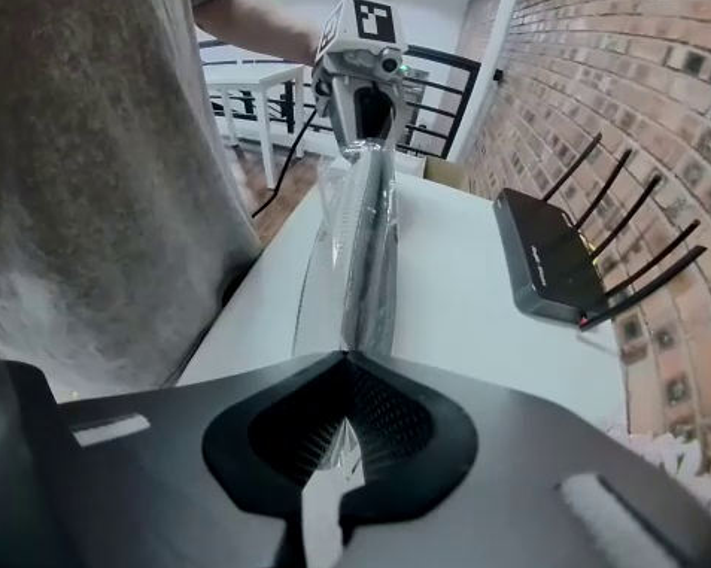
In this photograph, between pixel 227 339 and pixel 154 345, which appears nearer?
pixel 154 345

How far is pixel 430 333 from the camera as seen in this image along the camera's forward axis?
26.2 centimetres

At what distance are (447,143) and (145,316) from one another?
188.6 cm

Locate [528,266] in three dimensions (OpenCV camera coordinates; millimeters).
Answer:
(241, -16, 271)

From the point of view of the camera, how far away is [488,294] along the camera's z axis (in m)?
0.29

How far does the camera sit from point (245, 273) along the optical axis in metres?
0.28

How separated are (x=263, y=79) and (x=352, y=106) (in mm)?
1201

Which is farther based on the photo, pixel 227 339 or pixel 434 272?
pixel 434 272

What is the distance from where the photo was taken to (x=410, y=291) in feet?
0.94

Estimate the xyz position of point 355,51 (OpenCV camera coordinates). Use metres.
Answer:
(0.003, -0.250, 0.164)

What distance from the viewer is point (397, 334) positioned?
257 mm

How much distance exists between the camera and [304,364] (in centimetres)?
10.0

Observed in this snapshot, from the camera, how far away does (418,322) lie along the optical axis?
26.6 centimetres

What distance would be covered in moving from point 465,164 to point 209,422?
1.86m

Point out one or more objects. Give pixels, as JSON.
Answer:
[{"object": "footwear", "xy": [376, 240]}, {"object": "bag", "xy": [340, 240]}]

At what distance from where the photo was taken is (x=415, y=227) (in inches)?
13.62

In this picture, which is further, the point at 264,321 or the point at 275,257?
the point at 275,257

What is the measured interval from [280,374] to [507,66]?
1821 millimetres
